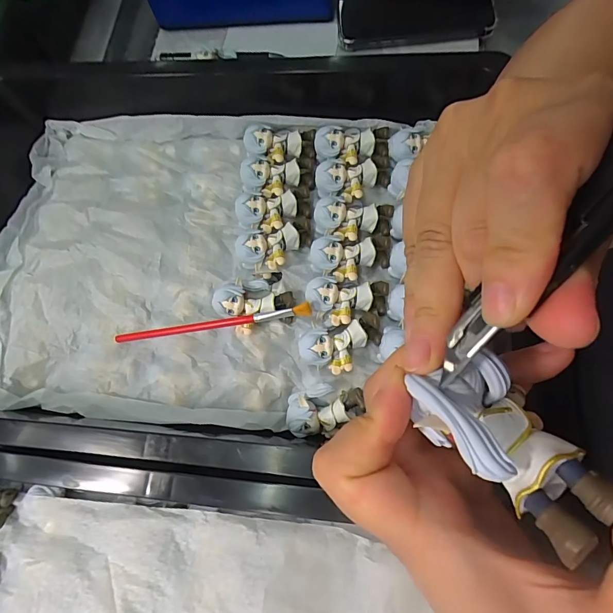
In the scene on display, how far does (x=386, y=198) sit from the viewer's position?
0.33 metres

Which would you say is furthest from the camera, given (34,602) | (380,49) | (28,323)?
(380,49)

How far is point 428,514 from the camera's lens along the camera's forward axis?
10.5 centimetres

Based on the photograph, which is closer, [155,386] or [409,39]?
[155,386]

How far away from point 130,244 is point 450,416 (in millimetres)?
304

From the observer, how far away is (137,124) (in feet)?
1.18

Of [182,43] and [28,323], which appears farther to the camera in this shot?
[182,43]

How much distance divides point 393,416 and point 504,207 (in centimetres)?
6.4

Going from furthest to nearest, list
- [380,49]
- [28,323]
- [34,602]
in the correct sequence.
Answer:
1. [380,49]
2. [28,323]
3. [34,602]

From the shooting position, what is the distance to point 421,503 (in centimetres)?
10.8

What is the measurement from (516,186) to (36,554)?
36.9cm

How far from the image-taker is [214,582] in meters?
0.26

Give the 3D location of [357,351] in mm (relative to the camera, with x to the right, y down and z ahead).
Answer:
(40, 35, 299)

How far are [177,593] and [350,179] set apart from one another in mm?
327

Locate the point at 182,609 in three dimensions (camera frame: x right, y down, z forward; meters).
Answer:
(-0.081, 0.198, 0.252)

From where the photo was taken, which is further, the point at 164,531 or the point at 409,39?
the point at 409,39

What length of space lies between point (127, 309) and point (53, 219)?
0.11m

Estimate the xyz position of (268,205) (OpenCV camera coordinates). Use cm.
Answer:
(-3.1, -8.4, 32.0)

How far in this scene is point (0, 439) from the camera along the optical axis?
0.24m

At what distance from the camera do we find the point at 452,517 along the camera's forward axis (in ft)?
0.35

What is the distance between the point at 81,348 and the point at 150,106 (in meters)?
0.25

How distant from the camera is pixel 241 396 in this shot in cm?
30.0

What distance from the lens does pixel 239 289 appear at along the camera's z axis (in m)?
0.30
